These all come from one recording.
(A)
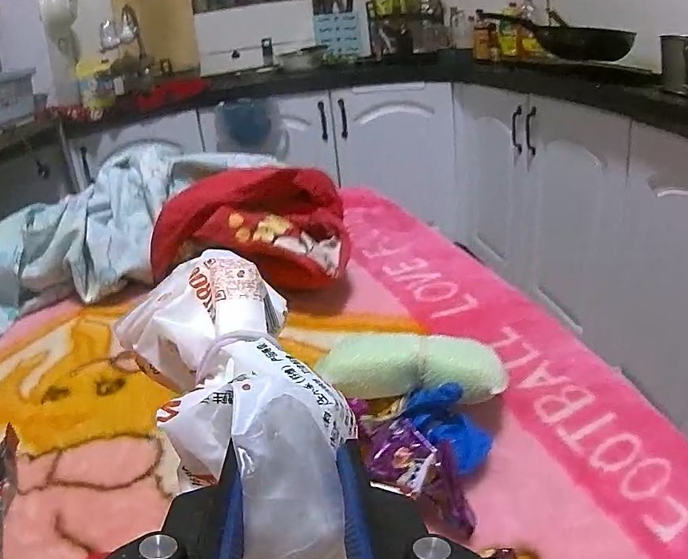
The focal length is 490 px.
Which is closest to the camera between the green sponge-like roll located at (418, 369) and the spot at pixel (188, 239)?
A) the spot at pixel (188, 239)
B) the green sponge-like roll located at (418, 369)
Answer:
B) the green sponge-like roll located at (418, 369)
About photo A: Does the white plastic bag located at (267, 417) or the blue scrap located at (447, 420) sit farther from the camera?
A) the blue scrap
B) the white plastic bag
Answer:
A) the blue scrap
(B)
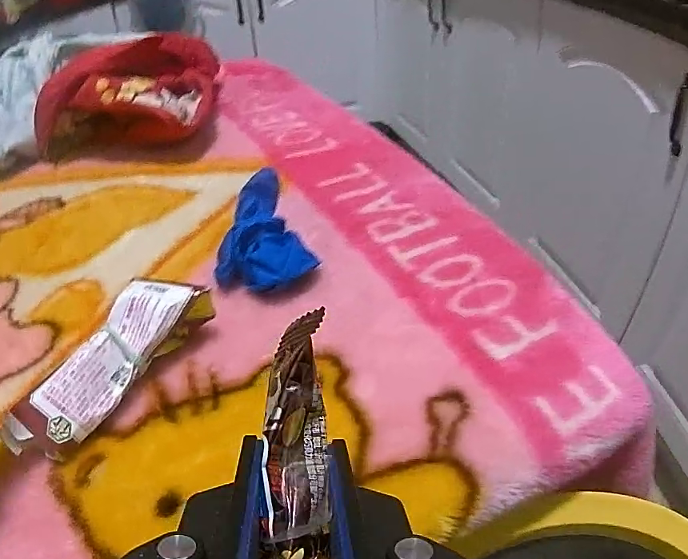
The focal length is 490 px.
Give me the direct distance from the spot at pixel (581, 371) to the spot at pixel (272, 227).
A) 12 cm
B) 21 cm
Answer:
B) 21 cm
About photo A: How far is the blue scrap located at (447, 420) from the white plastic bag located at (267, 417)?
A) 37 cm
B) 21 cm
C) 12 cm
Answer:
B) 21 cm
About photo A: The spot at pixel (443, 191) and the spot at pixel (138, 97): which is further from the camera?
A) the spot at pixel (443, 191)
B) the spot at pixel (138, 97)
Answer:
A) the spot at pixel (443, 191)
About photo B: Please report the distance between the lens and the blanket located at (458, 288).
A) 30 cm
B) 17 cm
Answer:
A) 30 cm
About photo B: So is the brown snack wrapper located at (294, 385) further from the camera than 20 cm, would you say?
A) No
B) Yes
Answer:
A) No
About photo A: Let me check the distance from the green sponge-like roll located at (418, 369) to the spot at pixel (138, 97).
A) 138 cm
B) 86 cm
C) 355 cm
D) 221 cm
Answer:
A) 138 cm
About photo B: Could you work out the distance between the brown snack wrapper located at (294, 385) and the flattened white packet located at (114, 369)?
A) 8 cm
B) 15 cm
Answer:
B) 15 cm
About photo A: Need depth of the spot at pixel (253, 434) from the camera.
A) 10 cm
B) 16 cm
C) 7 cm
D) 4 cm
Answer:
A) 10 cm
